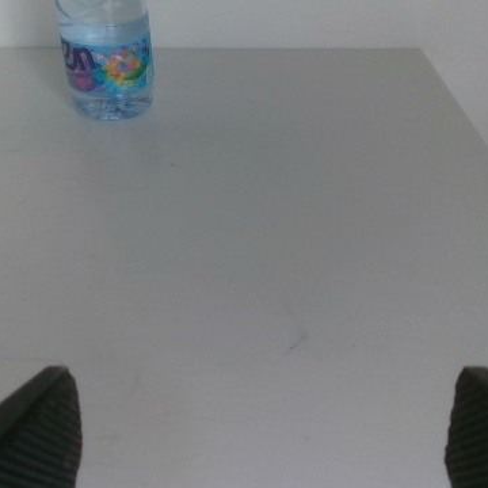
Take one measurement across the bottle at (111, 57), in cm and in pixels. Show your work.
Actual size ≈ 6.4 cm
Opposite edges: (66, 62), (151, 53)
Size in pixels = √((151 - 66)² + (62 - 53)²) = 85 px
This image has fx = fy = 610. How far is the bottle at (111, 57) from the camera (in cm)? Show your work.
Depth = focal length · actual size / size in pixels = 610 · 6.4 / 85 = 45.9 cm
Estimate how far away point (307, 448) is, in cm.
25.2
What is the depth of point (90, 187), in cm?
40.6
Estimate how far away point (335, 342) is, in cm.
30.0
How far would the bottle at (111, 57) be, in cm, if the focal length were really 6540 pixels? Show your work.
Depth = focal length · actual size / size in pixels = 6540 · 6.4 / 85 = 492.4 cm
